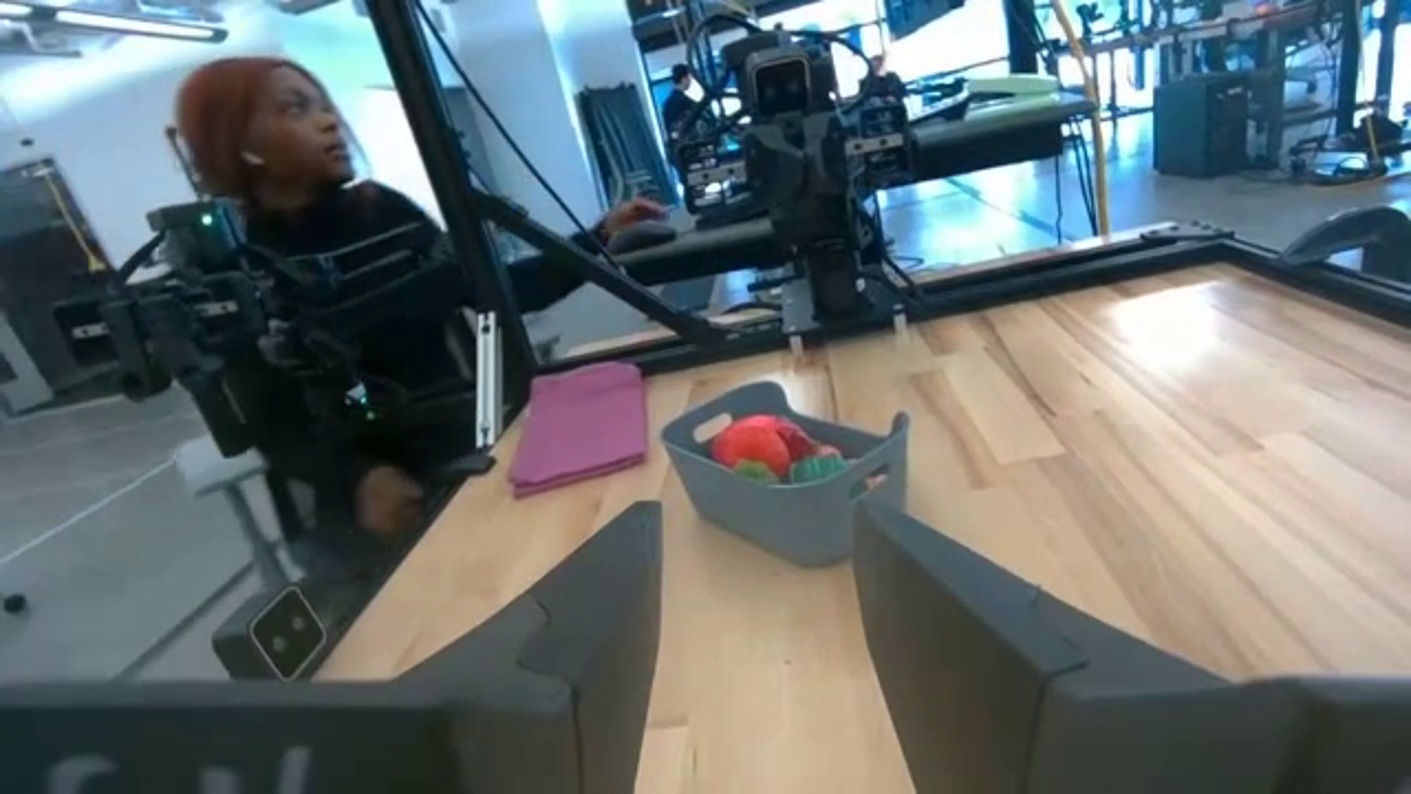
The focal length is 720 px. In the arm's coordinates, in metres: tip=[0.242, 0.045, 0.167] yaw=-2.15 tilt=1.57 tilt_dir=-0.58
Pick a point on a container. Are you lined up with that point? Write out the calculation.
Container: pixel (785, 506)
Spot straight below the gripper: below the image
Gap right in the image ≈ 0.000 m
Gap up in the image ≈ 0.251 m
Image right, in the arm's axes = (cos(yaw), sin(yaw)) = (cos(-2.15), sin(-2.15)) = (-0.547, -0.837)
Image up, in the arm's axes = (-sin(yaw), cos(yaw)) = (0.837, -0.547)
Move = gap right × image right + gap up × image up = 0.000 × (-0.547, -0.837) + 0.251 × (0.837, -0.547) = (0.210, -0.137) m
Target = tip + move = (0.242, 0.045) + (0.210, -0.137) = (0.452, -0.092) m
Length of the move = √(0.210² + (-0.137)²) = 0.251 m
Lined up (within 0.02 m)? 0.251 ≥ 0.02, so no
